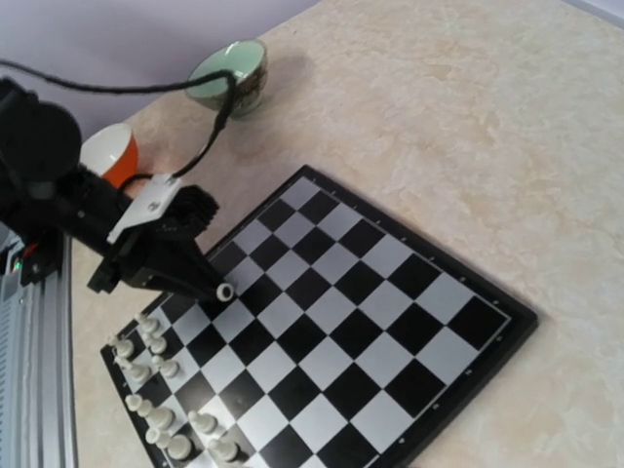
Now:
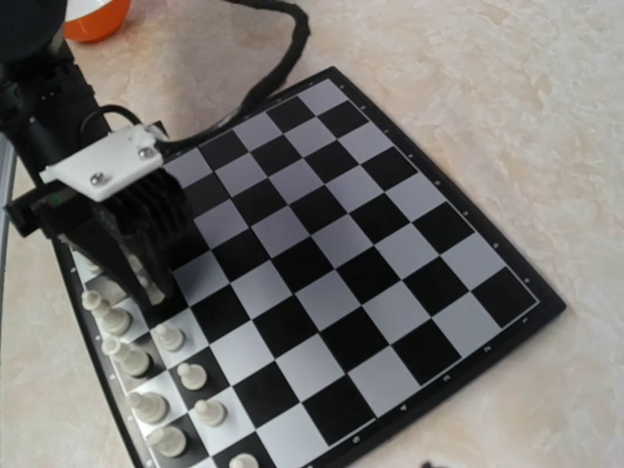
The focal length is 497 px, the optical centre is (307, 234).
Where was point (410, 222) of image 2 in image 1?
[385, 279]
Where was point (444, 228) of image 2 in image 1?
[414, 276]
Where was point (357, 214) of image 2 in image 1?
[340, 284]
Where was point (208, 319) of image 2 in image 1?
[232, 401]
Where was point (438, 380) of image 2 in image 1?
[428, 410]
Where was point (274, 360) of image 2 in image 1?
[288, 423]
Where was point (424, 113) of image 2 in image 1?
[390, 181]
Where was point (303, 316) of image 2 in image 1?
[306, 381]
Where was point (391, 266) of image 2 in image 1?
[374, 321]
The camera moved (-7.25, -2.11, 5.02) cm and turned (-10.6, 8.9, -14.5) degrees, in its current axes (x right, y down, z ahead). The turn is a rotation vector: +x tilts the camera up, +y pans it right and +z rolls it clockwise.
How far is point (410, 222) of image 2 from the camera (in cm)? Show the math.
Same point in image 1: (385, 279)
Lens distortion: small
With the camera's turn undone = (385, 279) rotated by (10.6, -8.9, 14.5) degrees = (306, 196)
Disparity in x = 306 − 410 = -104 px
Pixels from centre = 306 − 307 = -1 px
Depth = (focal length × move right − pixels from centre × move ahead) / disparity = (497 × (-7.25) − (-1) × 5.02) / (-104) = (-3603.25 − (-5.02)) / (-104) = -3598.23 / (-104) = 34.6 cm
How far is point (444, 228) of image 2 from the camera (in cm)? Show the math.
Same point in image 1: (414, 276)
Lens distortion: small
With the camera's turn undone = (414, 276) rotated by (10.6, -8.9, 14.5) degrees = (334, 200)
Disparity in x = 334 − 444 = -110 px
Pixels from centre = 334 − 307 = 27 px
Depth = (focal length × move right − pixels from centre × move ahead) / disparity = (497 × (-7.25) − 27 × 5.02) / (-110) = (-3603.25 − 135.54) / (-110) = -3738.79 / (-110) = 34.0 cm
